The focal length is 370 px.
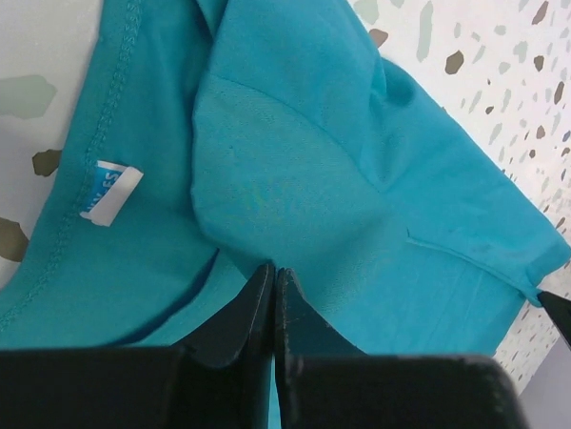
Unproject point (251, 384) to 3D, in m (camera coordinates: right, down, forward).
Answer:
(-0.006, 0.029, 0.063)

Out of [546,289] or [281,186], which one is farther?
[546,289]

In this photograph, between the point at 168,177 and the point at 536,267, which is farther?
the point at 536,267

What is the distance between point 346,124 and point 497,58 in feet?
0.50

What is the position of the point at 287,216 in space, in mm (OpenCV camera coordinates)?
(1, 1, 197)

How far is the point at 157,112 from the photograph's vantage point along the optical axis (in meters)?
0.15

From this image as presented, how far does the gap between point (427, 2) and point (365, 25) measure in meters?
0.05

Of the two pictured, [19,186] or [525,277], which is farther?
[525,277]

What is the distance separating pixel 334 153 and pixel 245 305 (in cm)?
12.2

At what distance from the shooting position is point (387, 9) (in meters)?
0.19

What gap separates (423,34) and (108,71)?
0.573 feet

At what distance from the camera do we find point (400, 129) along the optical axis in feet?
0.72

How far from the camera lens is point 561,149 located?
38.5 cm

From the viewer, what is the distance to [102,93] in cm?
13.5

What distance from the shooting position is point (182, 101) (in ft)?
0.50

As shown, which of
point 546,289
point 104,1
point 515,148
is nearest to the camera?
point 104,1

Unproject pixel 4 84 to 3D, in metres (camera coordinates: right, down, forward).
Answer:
(-0.092, -0.042, 0.122)

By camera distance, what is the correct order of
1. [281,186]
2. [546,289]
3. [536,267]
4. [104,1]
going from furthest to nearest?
[546,289] > [536,267] > [281,186] > [104,1]

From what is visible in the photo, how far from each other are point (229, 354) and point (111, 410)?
1.52 inches

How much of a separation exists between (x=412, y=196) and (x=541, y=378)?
0.76 metres

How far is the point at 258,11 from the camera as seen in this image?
14.9 cm

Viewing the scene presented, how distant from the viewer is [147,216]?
0.16 meters

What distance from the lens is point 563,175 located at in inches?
16.50
